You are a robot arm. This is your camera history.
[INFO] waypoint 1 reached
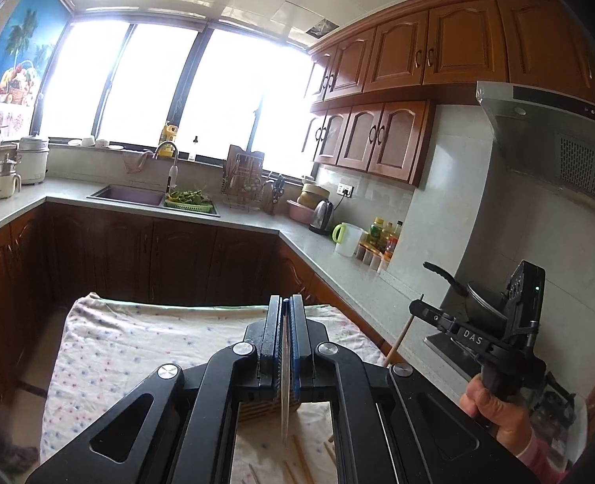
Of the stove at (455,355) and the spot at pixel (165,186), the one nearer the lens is the stove at (455,355).
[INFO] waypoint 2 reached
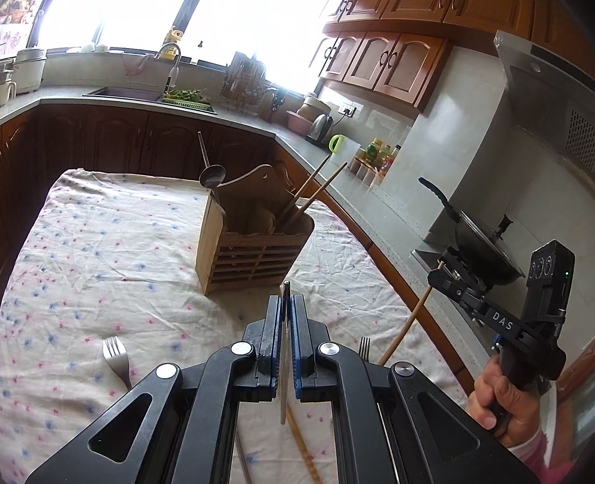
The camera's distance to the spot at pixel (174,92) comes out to 108 cm.
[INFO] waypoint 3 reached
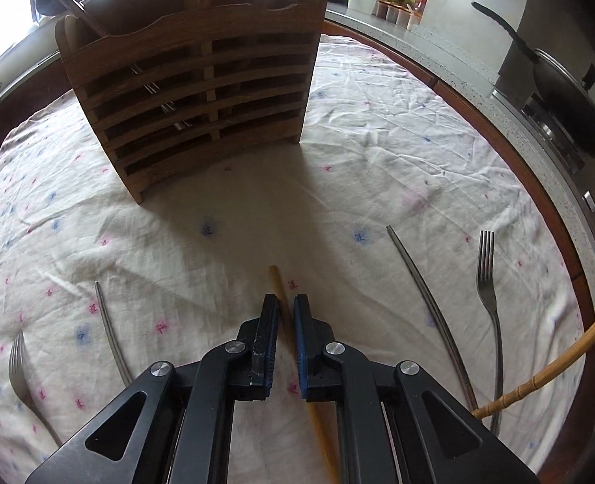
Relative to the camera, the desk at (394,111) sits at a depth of 25 cm.
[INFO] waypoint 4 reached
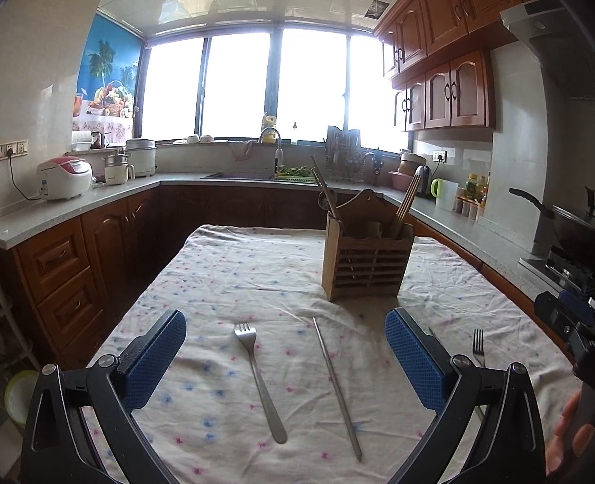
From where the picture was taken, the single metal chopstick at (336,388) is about 24 cm away.
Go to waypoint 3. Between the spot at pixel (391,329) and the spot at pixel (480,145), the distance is 31 cm.
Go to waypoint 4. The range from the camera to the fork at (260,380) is 24 cm.
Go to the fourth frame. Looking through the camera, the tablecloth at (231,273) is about 46 cm away.
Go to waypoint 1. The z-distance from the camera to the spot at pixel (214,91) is 161 cm.
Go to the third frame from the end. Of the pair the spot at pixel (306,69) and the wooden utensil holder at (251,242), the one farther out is the spot at pixel (306,69).
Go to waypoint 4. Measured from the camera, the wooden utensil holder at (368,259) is 39 cm away.
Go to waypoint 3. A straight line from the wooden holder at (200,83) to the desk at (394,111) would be 24 cm long.
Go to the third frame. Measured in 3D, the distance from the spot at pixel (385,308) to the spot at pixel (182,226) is 13 cm.
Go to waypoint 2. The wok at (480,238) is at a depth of 56 cm.
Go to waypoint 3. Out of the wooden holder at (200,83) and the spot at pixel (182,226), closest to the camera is the wooden holder at (200,83).
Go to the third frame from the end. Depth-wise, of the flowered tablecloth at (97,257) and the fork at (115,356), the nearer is the fork.
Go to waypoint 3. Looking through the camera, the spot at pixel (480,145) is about 26 cm away.
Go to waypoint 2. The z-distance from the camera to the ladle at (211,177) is 27 cm.
